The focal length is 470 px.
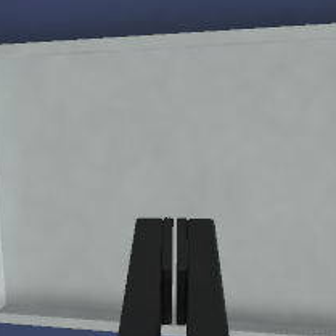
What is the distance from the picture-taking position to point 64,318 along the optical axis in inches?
8.21

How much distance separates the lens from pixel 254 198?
192mm

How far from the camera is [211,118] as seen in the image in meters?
0.191

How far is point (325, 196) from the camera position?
0.185m

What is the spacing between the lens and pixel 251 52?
18.4 centimetres

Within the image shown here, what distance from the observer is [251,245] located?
0.639 feet

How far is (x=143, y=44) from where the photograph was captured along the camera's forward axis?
184mm

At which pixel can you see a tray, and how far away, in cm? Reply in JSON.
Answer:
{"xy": [240, 148], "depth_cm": 19.0}

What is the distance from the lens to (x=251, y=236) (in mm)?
194
